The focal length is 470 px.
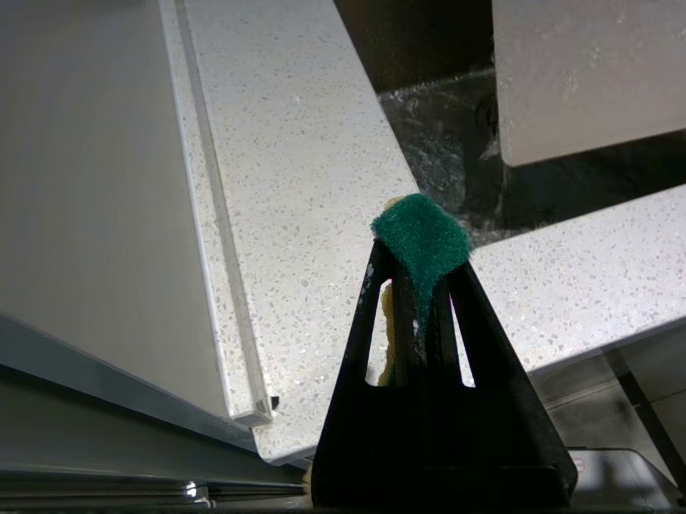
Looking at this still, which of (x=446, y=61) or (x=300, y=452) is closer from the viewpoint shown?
(x=300, y=452)

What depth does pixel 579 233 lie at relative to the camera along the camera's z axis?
34.1 cm

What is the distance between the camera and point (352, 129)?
41.9cm

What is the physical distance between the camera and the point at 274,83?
45.7cm

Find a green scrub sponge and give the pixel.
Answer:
(424, 239)

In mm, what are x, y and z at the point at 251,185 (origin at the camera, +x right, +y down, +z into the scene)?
(-75, -59, 396)

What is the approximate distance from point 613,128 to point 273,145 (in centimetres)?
30.5

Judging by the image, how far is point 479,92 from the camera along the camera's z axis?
72.9 cm

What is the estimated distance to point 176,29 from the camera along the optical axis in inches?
19.80

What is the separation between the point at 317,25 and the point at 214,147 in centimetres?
18.6

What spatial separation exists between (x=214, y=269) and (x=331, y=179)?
0.395 ft

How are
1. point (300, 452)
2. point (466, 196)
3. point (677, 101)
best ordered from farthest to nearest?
point (466, 196) → point (677, 101) → point (300, 452)

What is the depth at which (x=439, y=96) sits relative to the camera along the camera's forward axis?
729 mm

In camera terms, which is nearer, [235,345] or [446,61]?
[235,345]

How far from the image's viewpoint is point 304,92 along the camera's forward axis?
1.468ft

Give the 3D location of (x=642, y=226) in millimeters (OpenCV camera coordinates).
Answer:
(229, -23, 340)

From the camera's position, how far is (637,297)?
0.313 m

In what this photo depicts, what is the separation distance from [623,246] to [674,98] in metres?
0.157
